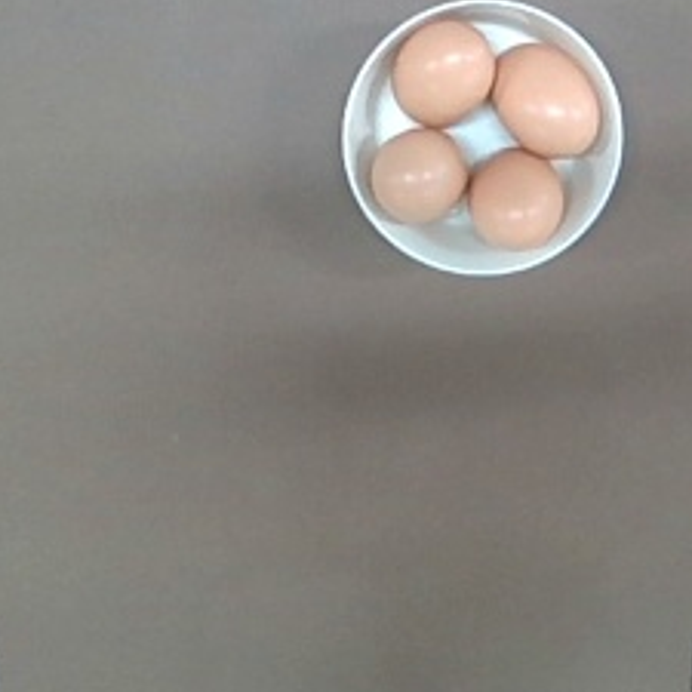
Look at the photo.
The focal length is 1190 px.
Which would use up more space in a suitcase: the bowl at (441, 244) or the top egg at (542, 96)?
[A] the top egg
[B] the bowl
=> B
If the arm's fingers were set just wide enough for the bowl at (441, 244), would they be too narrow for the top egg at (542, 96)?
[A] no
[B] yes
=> A
